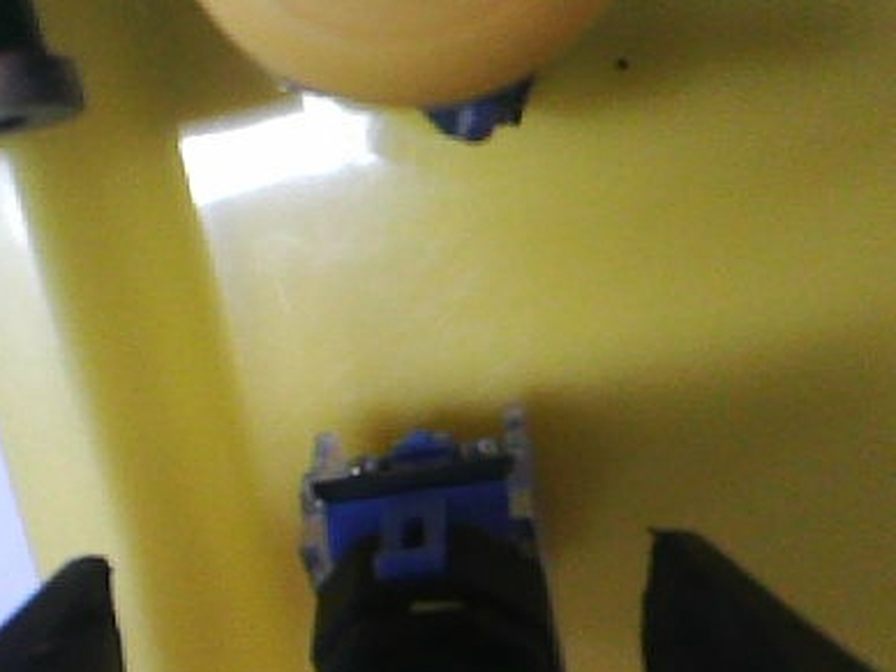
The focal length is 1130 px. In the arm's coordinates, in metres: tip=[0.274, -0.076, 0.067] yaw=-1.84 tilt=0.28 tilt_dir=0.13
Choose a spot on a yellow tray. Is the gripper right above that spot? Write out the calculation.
Yellow tray: at (781, 264)
Where the gripper would land: (400, 636)
Offset right in the picture ≈ 0.050 m
Offset up in the picture ≈ 0.034 m
Picture right, in the arm's axes = (cos(yaw), sin(yaw)) = (cos(-1.84), sin(-1.84)) = (-0.266, -0.964)
Picture up, in the arm's axes = (-sin(yaw), cos(yaw)) = (0.964, -0.266)
Move = offset right · picture right + offset up · picture up = 0.050 · (-0.266, -0.964) + 0.034 · (0.964, -0.266) = (0.019, -0.057) m
Goal = tip + move = (0.274, -0.076) + (0.019, -0.057) = (0.293, -0.133) m
Length of the move = √(0.019² + (-0.057)²) = 0.060 m
Lined up (within 0.02 m)? 0.060 ≥ 0.02, so no
